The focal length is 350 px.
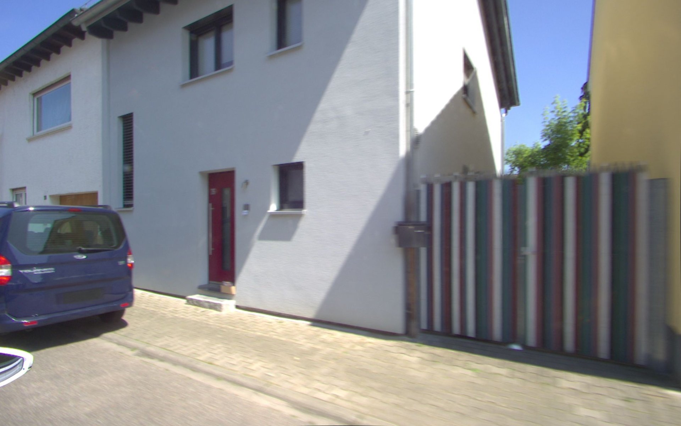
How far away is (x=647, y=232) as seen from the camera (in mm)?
3463

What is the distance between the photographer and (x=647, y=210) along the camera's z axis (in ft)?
11.4

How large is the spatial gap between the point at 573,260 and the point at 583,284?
26 cm

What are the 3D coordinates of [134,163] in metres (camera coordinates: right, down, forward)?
(-4.60, -1.19, 7.78)

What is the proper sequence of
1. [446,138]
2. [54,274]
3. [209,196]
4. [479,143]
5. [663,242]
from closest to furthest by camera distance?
[663,242]
[54,274]
[446,138]
[209,196]
[479,143]

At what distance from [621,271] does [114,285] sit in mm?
6093

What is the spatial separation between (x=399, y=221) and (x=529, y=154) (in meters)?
11.0

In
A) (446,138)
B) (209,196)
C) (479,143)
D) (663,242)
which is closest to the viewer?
(663,242)

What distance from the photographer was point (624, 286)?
3548 mm

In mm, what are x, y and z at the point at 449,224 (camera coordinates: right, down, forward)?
(1392, 58, 4452)

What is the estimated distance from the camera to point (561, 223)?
12.5 ft

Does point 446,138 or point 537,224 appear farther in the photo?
point 446,138

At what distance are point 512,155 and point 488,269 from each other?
1093 centimetres

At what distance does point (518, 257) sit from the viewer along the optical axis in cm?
406

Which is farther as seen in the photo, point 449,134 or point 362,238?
point 449,134

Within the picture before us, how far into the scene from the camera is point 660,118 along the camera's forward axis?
383cm

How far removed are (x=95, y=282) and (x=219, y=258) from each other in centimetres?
226

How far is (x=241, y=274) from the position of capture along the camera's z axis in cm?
602

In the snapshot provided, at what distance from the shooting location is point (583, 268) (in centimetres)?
373

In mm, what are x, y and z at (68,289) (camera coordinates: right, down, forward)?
(-3391, 839, 4345)

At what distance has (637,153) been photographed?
16.2 feet

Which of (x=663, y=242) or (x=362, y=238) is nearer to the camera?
(x=663, y=242)

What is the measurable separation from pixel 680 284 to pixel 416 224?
8.39 feet
